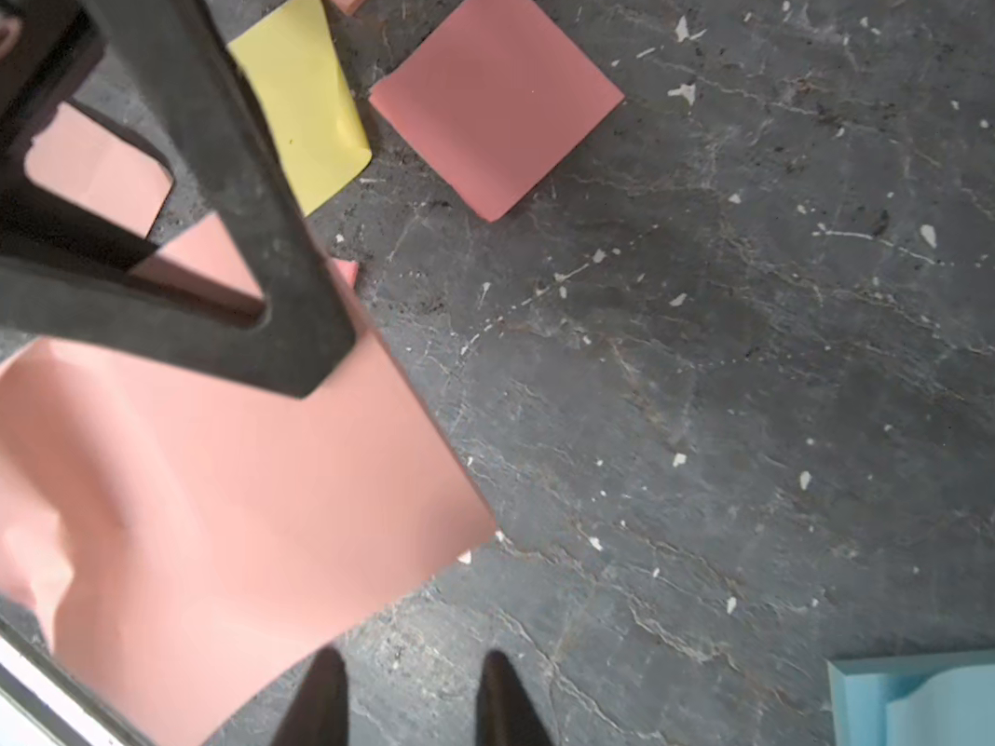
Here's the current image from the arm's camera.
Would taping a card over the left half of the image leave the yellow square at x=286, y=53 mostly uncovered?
No.
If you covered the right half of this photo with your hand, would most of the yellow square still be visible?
Yes.
